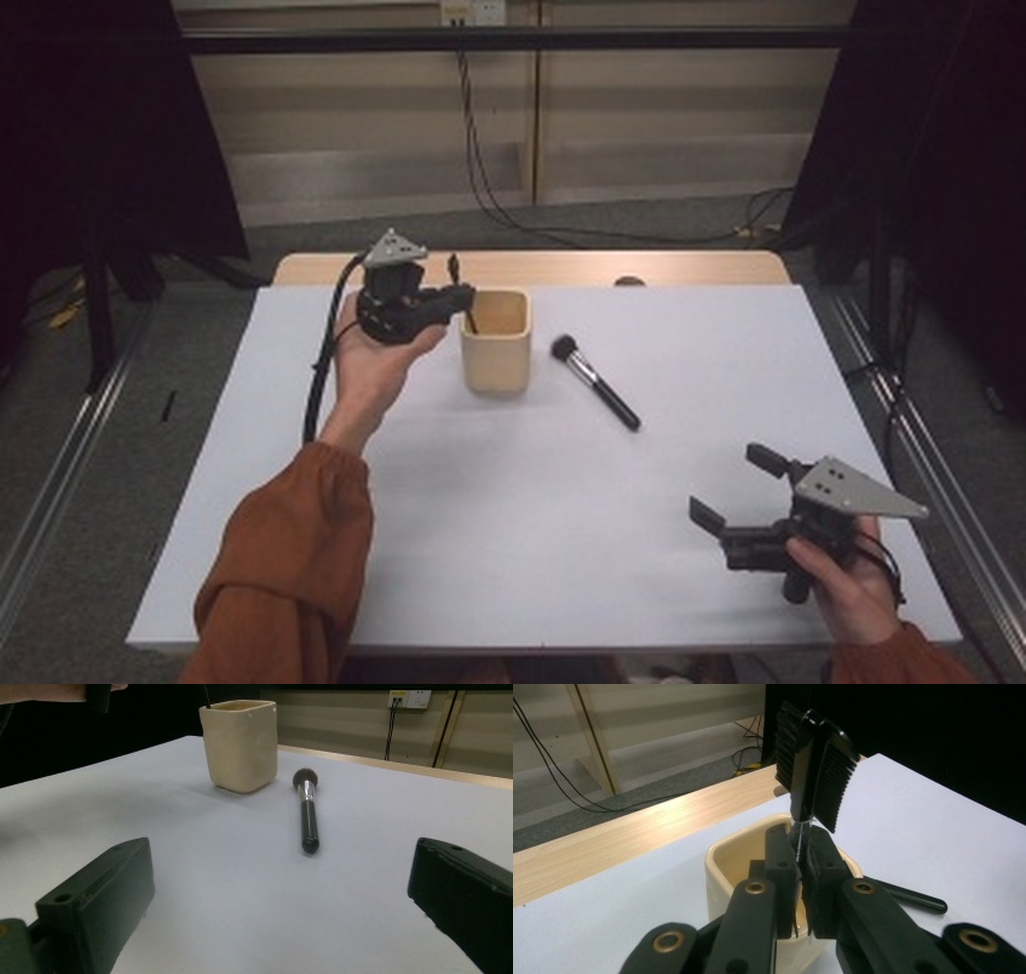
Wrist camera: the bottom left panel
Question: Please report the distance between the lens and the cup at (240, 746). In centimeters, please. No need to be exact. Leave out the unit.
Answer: 32

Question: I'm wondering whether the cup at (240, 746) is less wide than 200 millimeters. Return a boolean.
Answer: True

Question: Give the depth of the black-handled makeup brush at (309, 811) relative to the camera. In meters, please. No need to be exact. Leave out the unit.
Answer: 0.28

